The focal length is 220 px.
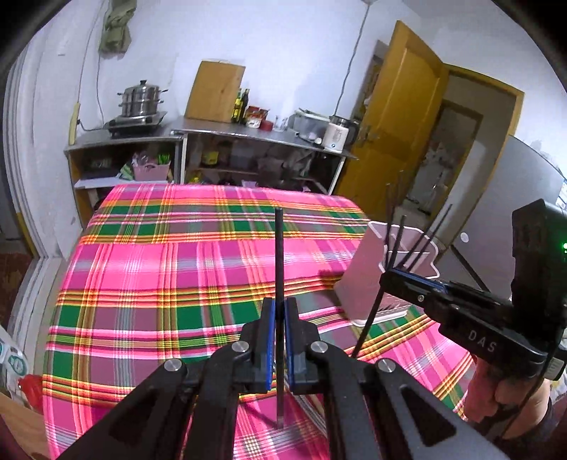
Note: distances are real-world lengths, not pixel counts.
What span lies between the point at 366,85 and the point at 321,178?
0.995 m

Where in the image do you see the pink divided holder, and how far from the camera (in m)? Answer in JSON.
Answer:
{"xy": [359, 283], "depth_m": 0.324}

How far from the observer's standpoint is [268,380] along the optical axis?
6.8 cm

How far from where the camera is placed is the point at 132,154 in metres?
0.972

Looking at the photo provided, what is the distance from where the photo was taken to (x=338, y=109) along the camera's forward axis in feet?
4.998

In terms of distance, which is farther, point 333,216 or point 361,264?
point 333,216

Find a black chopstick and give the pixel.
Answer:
[279, 262]

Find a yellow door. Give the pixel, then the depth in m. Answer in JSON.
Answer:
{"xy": [397, 116], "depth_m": 1.302}

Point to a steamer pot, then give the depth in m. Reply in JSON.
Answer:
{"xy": [141, 99], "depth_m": 0.805}

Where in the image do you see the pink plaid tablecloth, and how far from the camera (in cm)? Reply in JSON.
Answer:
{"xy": [177, 276], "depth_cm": 31.0}

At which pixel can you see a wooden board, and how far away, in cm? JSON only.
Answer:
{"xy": [214, 92], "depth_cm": 113.8}

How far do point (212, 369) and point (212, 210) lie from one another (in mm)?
446

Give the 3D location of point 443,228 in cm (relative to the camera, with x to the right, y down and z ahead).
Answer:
(228.7, -27.3, 245.1)

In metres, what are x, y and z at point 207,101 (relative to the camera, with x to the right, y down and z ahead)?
(-0.495, -0.988, 1.165)

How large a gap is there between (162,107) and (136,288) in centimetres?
147.7

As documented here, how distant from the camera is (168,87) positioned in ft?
3.409

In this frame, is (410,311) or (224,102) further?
(224,102)

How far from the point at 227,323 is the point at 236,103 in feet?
4.876

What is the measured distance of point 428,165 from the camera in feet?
9.706

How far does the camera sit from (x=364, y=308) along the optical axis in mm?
313

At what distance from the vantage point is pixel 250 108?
1304 millimetres

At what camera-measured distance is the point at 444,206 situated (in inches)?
95.07

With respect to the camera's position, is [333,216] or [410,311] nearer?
[410,311]
